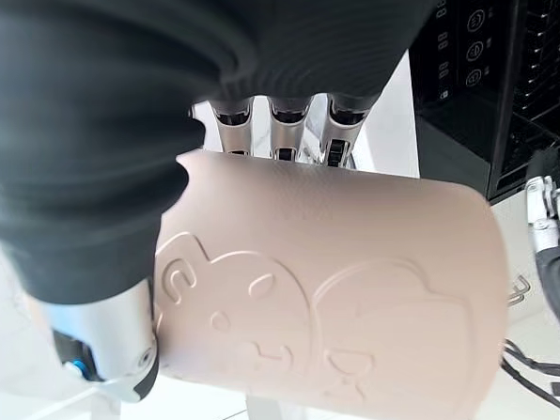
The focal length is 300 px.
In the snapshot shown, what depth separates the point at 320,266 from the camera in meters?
0.097

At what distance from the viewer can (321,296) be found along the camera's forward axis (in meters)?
0.099

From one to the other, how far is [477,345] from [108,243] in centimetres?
11.0

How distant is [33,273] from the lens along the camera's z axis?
0.057m

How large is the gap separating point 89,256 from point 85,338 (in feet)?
0.077

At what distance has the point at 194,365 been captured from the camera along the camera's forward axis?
0.109 meters

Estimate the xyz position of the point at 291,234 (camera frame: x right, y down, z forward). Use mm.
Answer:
(4, 8, 97)

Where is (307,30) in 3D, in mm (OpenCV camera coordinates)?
(6, -37, 63)

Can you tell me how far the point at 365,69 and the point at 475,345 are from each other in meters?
0.090

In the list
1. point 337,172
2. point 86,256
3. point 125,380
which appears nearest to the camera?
point 86,256

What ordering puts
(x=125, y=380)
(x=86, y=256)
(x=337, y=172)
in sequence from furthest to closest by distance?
1. (x=337, y=172)
2. (x=125, y=380)
3. (x=86, y=256)

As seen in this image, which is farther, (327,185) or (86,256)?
(327,185)

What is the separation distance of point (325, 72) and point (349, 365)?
9.5 centimetres

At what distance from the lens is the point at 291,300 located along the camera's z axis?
0.323 ft

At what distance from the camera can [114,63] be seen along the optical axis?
0.140ft

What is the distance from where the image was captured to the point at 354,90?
0.089 meters

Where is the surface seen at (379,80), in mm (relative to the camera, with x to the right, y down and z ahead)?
(27, -36, 86)

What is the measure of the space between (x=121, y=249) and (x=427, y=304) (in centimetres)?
9.4

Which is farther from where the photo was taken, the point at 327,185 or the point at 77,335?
the point at 327,185

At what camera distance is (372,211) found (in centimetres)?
10.3

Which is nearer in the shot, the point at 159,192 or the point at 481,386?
the point at 159,192

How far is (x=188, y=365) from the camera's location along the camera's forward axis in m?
0.108
